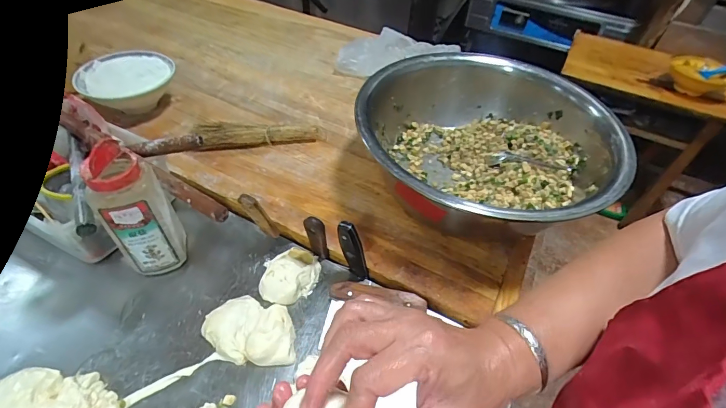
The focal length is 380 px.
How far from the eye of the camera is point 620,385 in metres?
0.218

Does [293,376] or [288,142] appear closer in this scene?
[293,376]

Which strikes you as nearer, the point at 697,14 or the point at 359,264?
the point at 359,264

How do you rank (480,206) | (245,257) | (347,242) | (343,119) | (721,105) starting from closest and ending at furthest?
(480,206) → (347,242) → (245,257) → (343,119) → (721,105)

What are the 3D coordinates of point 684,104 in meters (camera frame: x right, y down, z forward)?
(1.180, -0.367, 1.378)

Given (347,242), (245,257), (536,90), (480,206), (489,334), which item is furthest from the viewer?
(536,90)

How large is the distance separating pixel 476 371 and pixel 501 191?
19.77 inches

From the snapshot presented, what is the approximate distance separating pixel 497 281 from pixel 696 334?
1.443 feet

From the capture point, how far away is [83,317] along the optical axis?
22.15 inches

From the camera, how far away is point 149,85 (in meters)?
0.913

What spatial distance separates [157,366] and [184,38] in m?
1.082

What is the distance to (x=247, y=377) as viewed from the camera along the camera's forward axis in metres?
0.513

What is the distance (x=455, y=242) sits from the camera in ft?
2.160

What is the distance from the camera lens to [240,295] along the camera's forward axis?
0.595 meters

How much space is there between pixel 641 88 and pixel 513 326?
60.48 inches

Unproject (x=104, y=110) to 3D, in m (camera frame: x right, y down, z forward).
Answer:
(-0.580, -0.209, 0.844)

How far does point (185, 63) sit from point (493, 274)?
1.004 meters

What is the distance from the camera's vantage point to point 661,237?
0.305 m

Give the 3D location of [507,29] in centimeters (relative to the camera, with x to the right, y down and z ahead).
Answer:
(71.3, -85.9, 185.3)

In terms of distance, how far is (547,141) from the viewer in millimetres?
742

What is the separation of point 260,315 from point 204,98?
64.5 cm

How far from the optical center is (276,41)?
1223mm
